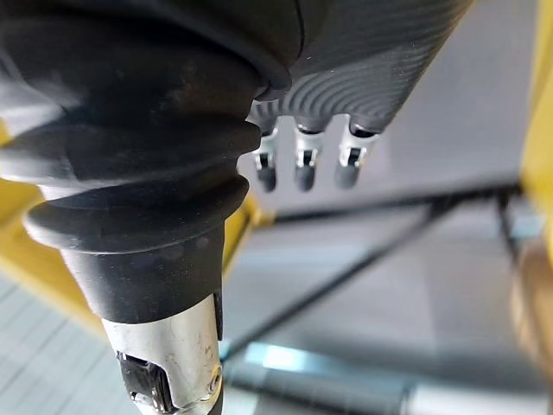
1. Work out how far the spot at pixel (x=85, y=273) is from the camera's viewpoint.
0.061 metres.
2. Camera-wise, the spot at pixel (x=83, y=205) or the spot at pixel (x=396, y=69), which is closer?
The spot at pixel (x=83, y=205).
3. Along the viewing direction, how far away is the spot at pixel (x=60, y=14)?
0.036 metres.
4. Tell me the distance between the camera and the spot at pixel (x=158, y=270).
0.061 metres.
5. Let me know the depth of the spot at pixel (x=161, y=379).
0.074 metres.
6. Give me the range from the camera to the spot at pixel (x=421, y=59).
0.071 metres.
